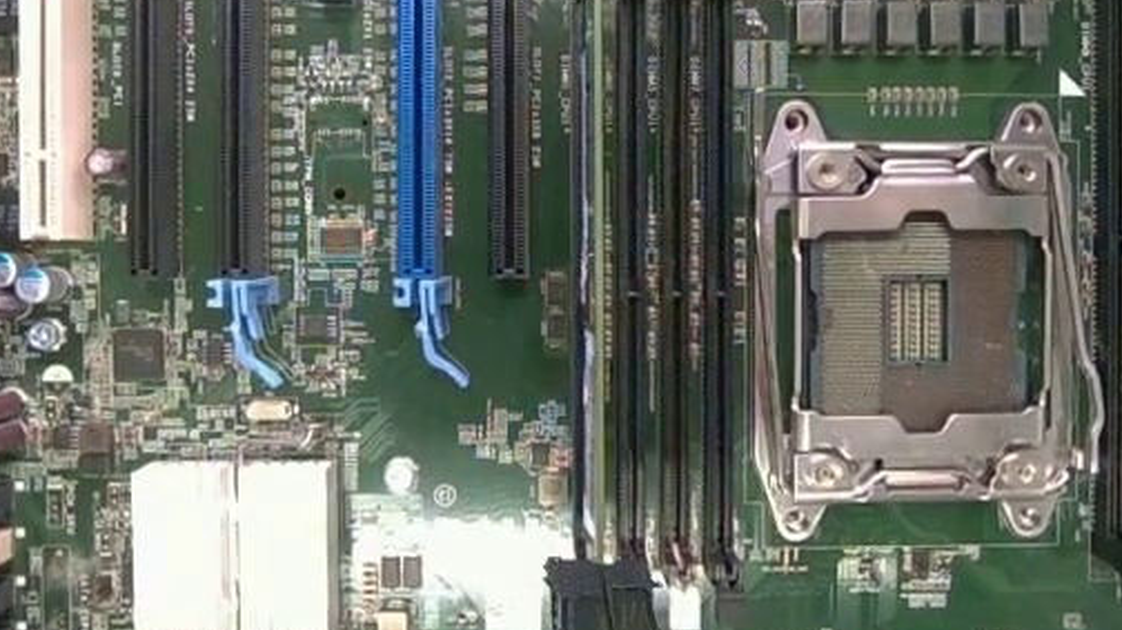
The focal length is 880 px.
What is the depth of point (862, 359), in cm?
20.5
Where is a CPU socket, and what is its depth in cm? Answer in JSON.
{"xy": [922, 366], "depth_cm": 20.5}
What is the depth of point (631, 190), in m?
0.204
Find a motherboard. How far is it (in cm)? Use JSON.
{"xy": [684, 148], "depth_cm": 20.5}
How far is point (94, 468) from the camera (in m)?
0.205
